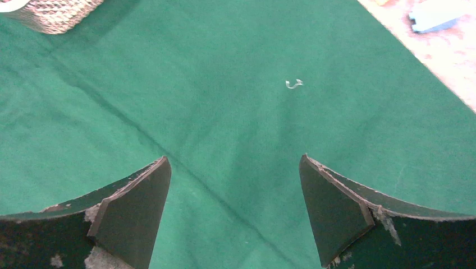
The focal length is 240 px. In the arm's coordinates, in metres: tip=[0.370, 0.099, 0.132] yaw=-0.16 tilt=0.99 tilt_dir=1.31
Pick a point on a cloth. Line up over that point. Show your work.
Cloth: pixel (158, 82)
Where the gripper would land: (218, 160)
Offset right in the picture ≈ -0.067 m
Offset up in the picture ≈ 0.084 m
Picture right, in the arm's axes = (cos(yaw), sin(yaw)) = (cos(-0.16), sin(-0.16)) = (0.987, -0.159)
Picture up, in the arm's axes = (-sin(yaw), cos(yaw)) = (0.159, 0.987)
Move = offset right * picture right + offset up * picture up = -0.067 * (0.987, -0.159) + 0.084 * (0.159, 0.987) = (-0.053, 0.094) m
New position = tip + move = (0.370, 0.099) + (-0.053, 0.094) = (0.317, 0.193) m
Distance to move = sqrt((-0.053)^2 + 0.094^2) = 0.108 m
Already lined up (within 0.02 m)? 0.108 >= 0.02, so no
